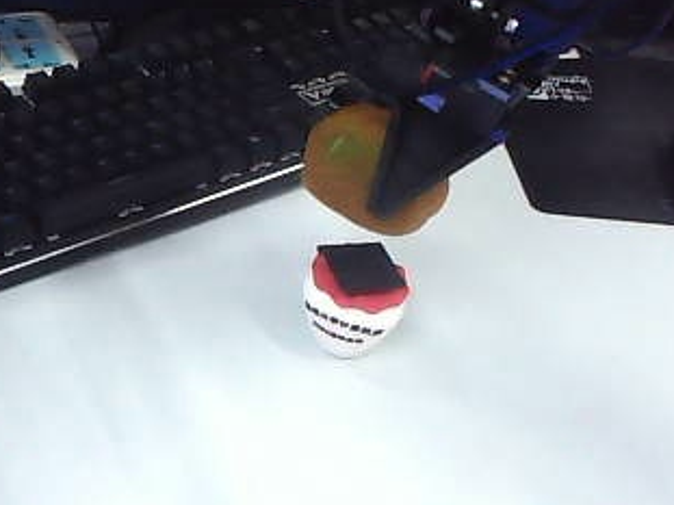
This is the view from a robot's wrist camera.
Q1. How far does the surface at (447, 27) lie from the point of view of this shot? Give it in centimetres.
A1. 38.9 centimetres

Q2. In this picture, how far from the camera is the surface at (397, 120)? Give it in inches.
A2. 15.8 inches

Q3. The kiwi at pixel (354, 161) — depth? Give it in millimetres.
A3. 433 millimetres

